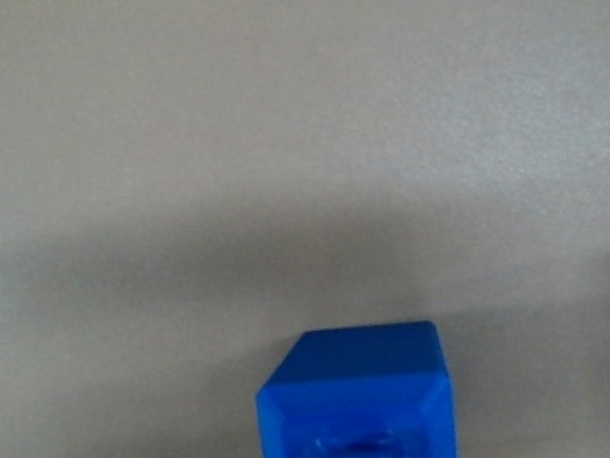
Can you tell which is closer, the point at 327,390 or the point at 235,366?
the point at 327,390

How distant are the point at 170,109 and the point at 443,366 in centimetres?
12.7

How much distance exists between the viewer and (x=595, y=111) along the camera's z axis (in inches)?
8.06

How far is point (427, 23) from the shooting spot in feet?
0.699

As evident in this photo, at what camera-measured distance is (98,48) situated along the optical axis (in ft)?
0.748

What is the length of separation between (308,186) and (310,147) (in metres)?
0.012

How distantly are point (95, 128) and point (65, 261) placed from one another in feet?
0.144

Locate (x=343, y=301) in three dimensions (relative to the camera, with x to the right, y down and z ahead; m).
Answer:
(0.013, 0.024, 0.217)

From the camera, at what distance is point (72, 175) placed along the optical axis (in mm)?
229

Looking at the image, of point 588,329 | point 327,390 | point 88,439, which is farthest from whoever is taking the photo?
point 88,439

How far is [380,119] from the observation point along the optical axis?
0.215 metres

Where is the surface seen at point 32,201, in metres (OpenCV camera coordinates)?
(-0.087, -0.008, 0.231)

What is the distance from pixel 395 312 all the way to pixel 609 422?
7.9cm

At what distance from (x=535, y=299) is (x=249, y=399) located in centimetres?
9.9

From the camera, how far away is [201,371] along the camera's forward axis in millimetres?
224

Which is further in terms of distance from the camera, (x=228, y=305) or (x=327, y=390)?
(x=228, y=305)

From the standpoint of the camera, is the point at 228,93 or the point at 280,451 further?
the point at 228,93

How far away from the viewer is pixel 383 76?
0.705 feet

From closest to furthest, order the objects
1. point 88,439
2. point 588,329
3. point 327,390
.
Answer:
1. point 327,390
2. point 588,329
3. point 88,439

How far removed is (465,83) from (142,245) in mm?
115

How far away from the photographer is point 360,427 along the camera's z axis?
13.7cm

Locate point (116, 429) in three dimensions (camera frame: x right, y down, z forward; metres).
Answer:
(-0.062, 0.067, 0.228)

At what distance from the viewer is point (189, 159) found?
224 millimetres
